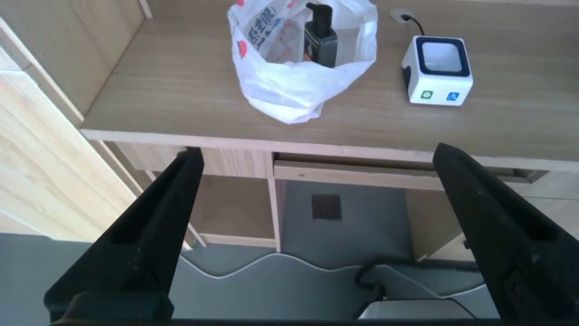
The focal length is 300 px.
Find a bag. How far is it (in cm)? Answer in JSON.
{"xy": [288, 85], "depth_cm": 45.8}
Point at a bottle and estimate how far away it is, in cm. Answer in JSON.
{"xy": [320, 45], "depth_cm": 47.6}
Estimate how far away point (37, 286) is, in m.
1.021
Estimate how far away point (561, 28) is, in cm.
67.8
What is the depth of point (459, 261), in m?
1.091
